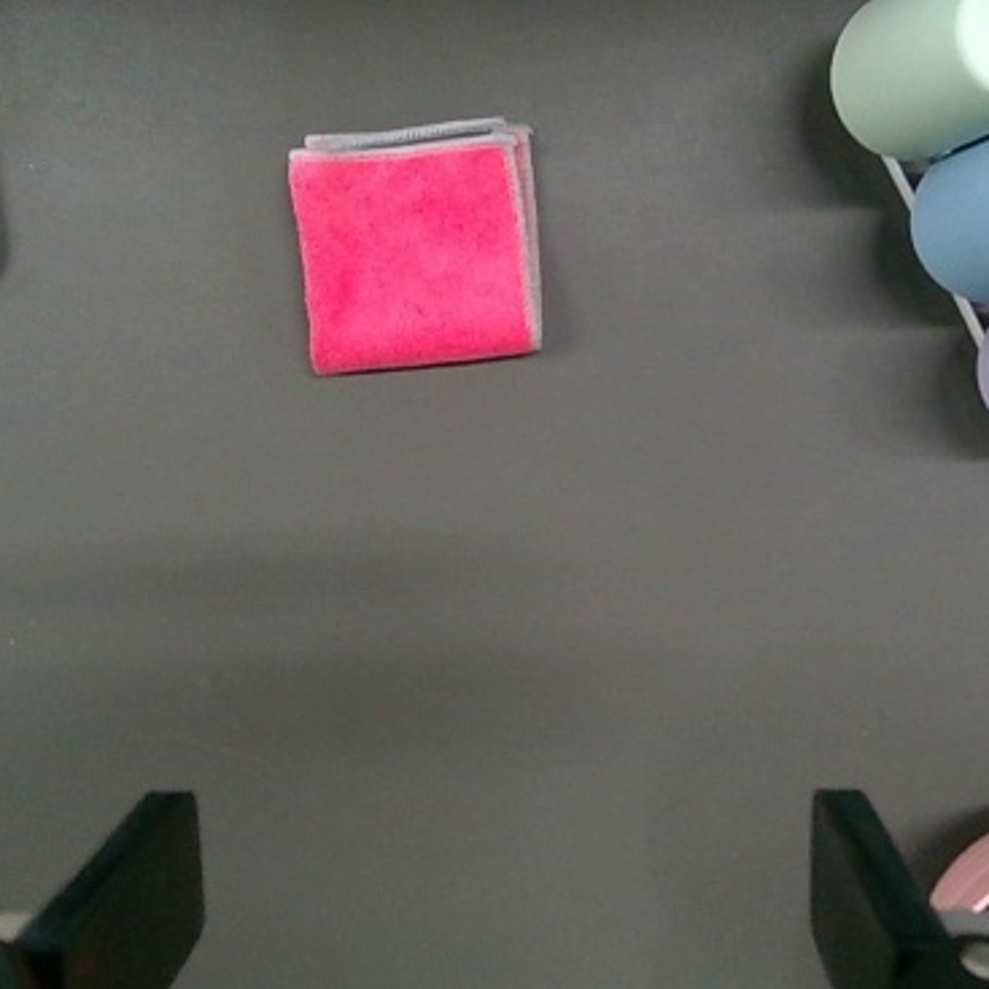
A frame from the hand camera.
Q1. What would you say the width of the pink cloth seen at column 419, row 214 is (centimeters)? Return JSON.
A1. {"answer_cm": 11.9}

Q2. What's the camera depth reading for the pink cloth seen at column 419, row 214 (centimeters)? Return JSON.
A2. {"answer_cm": 53.2}

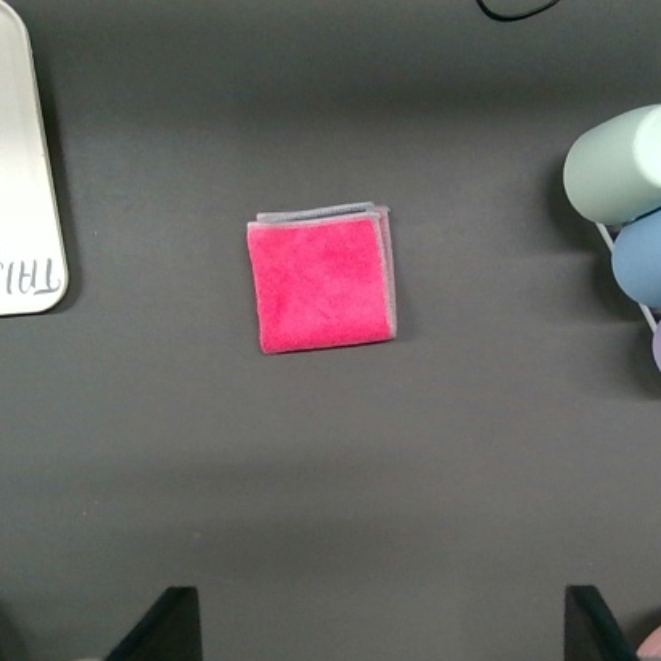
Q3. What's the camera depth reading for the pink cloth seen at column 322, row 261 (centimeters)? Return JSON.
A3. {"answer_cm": 54.1}

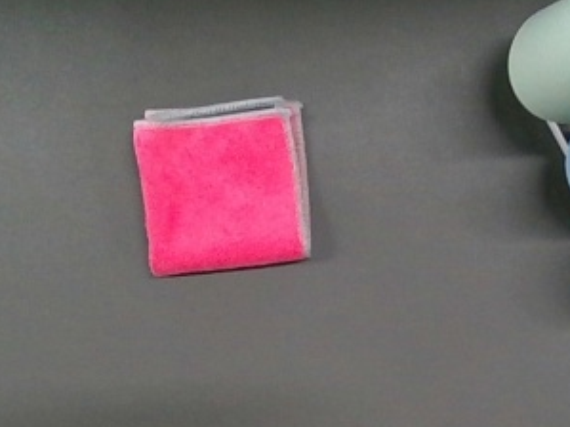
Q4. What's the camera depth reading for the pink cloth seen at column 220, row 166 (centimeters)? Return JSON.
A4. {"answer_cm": 54.1}

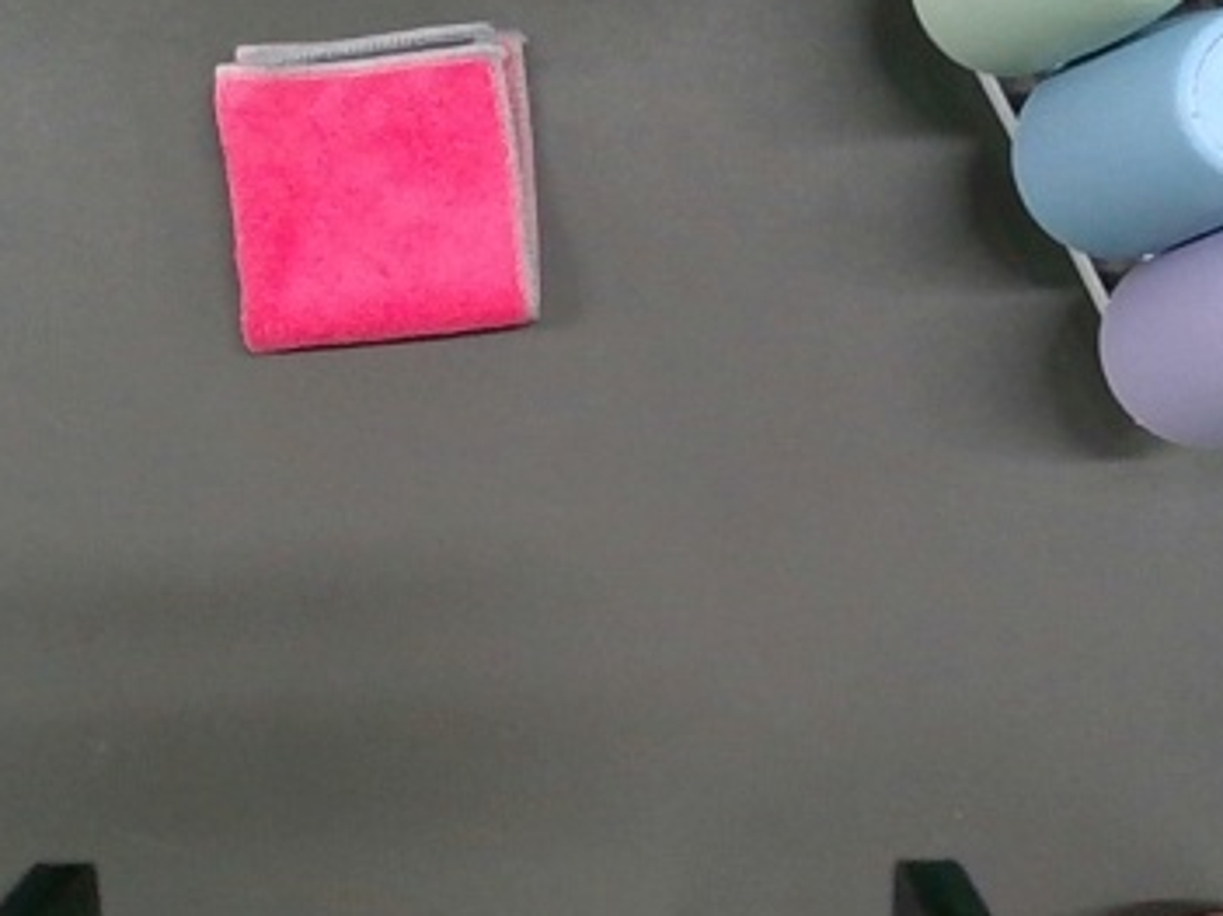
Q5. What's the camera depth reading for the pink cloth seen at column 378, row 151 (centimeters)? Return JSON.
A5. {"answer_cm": 53.6}

